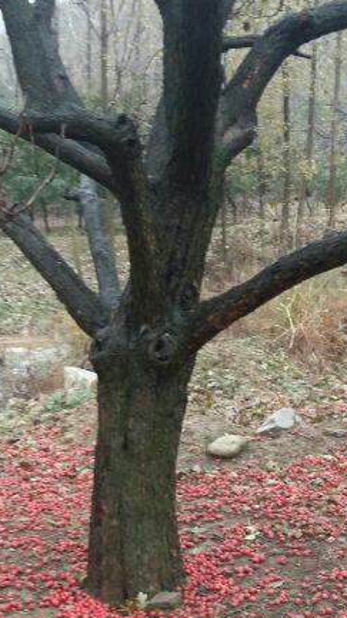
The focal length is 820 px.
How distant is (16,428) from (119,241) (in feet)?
35.1

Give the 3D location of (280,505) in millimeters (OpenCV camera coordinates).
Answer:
(601, 1106, 4582)

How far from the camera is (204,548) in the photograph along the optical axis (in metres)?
4.10

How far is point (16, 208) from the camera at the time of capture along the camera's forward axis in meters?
2.49

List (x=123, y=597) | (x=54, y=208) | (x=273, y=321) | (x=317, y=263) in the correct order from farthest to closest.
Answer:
(x=54, y=208)
(x=273, y=321)
(x=123, y=597)
(x=317, y=263)

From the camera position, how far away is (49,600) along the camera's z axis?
3.59 metres

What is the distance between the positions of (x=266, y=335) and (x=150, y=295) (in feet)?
20.9

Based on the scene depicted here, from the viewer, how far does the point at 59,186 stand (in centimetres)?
1783

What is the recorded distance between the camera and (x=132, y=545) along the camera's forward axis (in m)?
3.50

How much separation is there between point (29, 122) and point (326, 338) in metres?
6.90

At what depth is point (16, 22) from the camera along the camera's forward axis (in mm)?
3784

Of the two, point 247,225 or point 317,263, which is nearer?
point 317,263

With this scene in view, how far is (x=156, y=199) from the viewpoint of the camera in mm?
3456

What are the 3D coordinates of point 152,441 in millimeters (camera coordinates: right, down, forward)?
(-92, 563, 3459)

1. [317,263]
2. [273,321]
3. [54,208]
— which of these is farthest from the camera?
[54,208]

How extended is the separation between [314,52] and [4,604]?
1243cm

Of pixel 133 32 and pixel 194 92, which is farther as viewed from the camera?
pixel 133 32

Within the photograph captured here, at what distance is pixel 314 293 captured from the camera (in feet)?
33.3

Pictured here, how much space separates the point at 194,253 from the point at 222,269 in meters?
10.6

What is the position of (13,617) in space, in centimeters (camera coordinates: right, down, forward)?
(-69, 133, 346)

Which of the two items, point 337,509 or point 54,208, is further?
point 54,208

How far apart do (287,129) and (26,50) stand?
1174cm

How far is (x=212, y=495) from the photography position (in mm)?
4855
